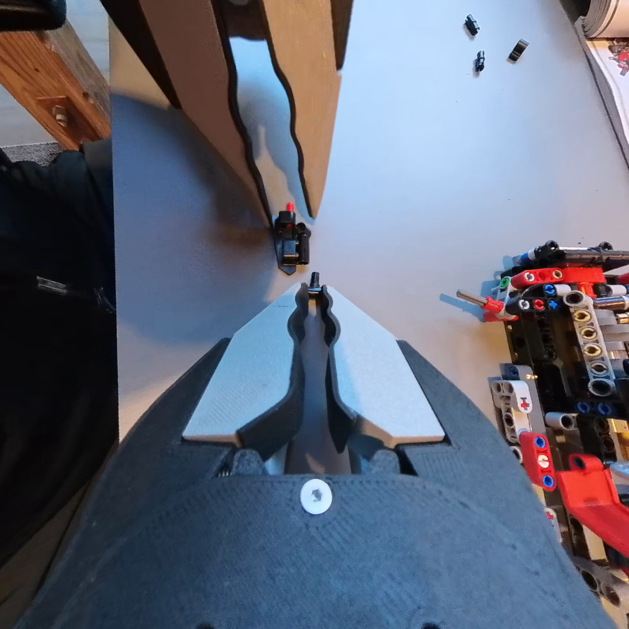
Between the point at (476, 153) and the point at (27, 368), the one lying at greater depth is the point at (476, 153).
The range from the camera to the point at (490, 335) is 6.2 inches.
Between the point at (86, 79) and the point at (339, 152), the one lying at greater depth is the point at (86, 79).
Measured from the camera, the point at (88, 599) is 1.5 inches away.
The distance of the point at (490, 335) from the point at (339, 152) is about 6.0 inches.
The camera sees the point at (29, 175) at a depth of 10.7 inches.
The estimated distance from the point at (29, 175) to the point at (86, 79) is 32.4 inches.
